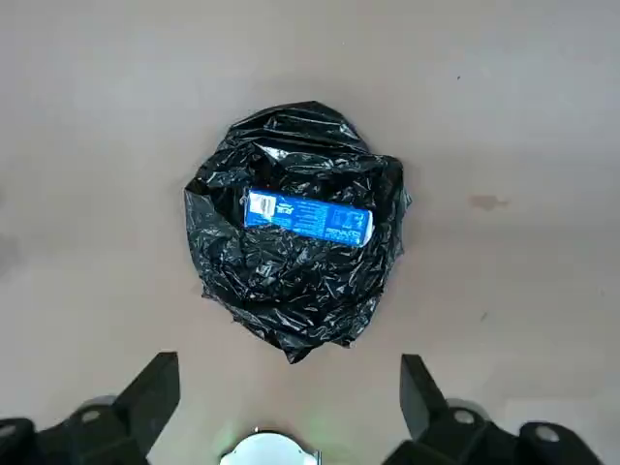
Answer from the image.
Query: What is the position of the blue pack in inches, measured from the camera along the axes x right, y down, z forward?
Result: [-0.2, -1.2, 21.1]
